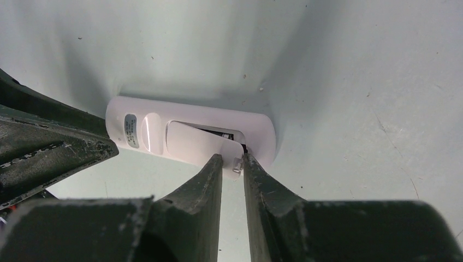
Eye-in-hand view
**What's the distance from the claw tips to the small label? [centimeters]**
8.9 cm

